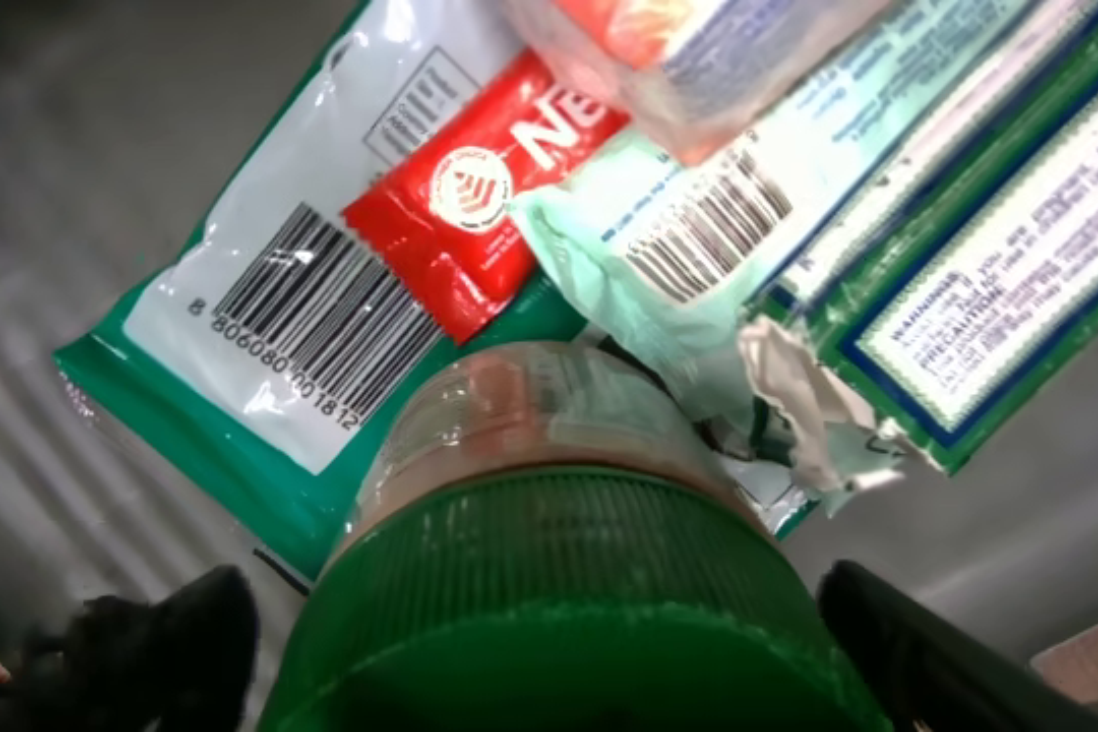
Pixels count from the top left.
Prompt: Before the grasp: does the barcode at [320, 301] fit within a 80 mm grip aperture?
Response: Yep.

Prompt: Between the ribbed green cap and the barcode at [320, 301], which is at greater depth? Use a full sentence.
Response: Comparing how far the ribbed green cap and the barcode at [320, 301] are from the camera, the farther is the barcode.

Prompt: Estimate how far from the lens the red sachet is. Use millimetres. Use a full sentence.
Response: In camera coordinates, the red sachet has a depth of 115 mm.

